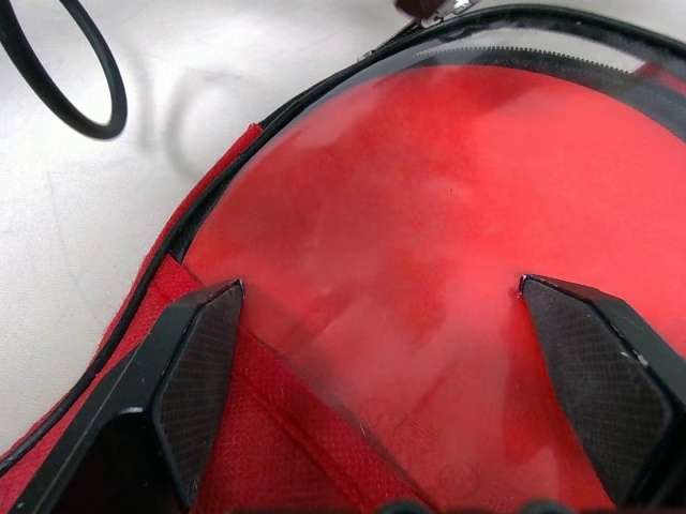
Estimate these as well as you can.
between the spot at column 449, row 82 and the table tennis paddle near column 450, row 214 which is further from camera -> spot at column 449, row 82
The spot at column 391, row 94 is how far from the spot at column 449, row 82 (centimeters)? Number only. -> 1.9
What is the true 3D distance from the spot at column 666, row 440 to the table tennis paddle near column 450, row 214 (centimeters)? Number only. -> 6.8
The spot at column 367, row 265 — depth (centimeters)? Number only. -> 11.0
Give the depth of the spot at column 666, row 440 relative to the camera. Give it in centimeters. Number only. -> 6.1
